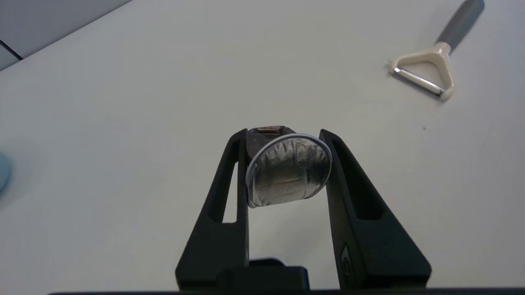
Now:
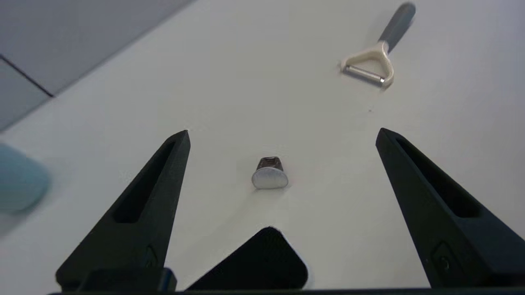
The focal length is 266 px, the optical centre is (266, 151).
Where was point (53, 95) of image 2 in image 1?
[22, 58]
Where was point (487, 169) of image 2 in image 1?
out of view
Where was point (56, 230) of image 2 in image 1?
[20, 242]
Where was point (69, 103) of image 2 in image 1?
[44, 72]
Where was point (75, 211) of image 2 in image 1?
[48, 218]
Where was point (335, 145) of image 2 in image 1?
[383, 167]
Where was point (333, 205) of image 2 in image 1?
hidden
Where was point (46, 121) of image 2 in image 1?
[12, 92]
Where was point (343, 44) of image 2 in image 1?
[391, 39]
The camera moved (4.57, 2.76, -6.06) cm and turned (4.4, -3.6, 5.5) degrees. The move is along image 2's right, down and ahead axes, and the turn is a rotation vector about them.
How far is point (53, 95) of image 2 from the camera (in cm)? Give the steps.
Same point in image 1: (22, 58)
Lens distortion: small
Corrected for the turn = (22, 58) rotated by (-4.4, 3.6, -5.5) degrees = (49, 106)
Disparity in y = 106 − 95 = 11 px
Pixels from centre = 106 − 151 = -45 px
Depth = (focal length × move down − pixels from centre × move ahead) / disparity = (266 × 2.76 − (-45) × (-6.06)) / 11 = (734.16 − 272.7) / 11 = 461.46 / 11 = 42.0 cm
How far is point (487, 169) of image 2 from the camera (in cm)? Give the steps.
Same point in image 1: out of view, so can't triangulate
Depth by eye ≈ 24.9 cm
